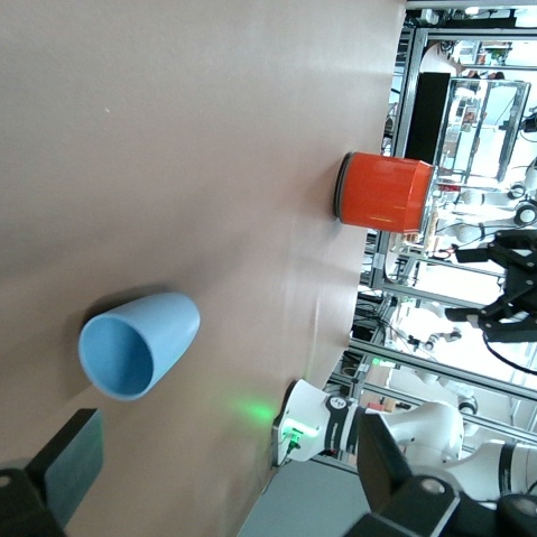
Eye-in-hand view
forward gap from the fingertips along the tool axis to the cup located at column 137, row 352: 25.2 cm.
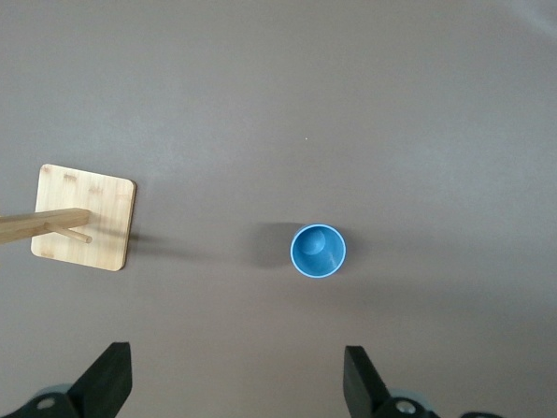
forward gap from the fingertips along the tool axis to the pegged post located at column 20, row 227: 27.1 cm.
